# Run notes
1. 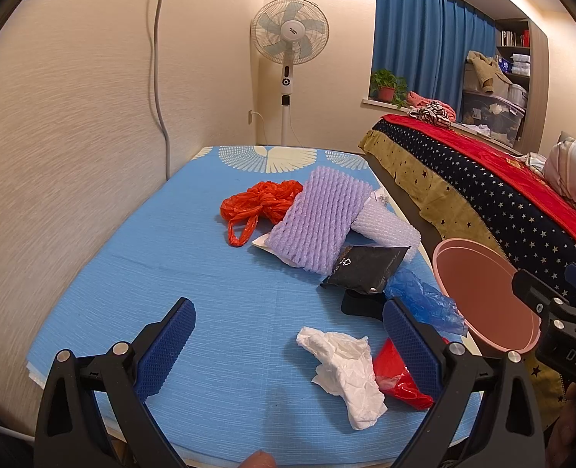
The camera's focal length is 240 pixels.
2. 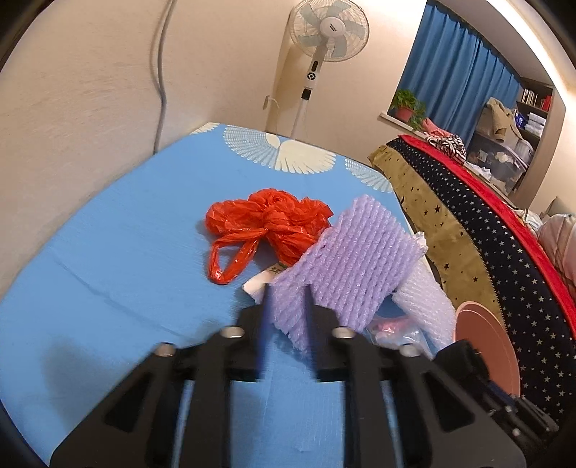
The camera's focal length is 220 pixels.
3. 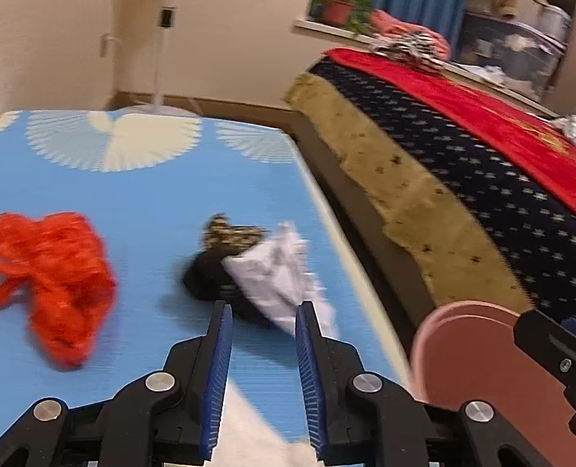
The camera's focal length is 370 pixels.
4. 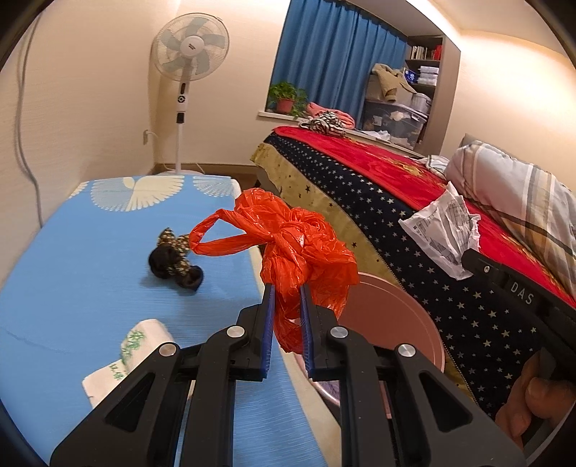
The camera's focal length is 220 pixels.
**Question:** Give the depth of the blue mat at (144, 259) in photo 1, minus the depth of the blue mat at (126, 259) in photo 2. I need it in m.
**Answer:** 0.099 m

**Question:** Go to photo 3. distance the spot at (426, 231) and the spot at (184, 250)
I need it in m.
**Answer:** 0.414 m

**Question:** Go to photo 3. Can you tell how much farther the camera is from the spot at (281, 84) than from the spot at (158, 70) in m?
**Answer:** 0.369 m

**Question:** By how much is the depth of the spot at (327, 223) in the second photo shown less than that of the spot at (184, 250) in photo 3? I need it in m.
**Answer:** 0.118 m

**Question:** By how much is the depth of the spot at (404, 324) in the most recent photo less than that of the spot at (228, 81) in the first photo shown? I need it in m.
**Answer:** 0.439 m

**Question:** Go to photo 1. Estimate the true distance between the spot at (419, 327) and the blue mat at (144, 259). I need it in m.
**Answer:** 0.300 m

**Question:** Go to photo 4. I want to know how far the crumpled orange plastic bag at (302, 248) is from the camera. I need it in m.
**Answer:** 0.143 m

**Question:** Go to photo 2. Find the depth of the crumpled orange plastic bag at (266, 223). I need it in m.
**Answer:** 0.204 m

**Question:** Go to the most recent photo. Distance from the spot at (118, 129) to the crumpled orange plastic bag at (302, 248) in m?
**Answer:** 0.957 m

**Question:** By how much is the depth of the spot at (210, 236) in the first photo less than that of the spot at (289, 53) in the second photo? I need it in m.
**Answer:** 0.782 m

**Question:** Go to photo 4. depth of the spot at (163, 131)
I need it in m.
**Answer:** 1.235 m

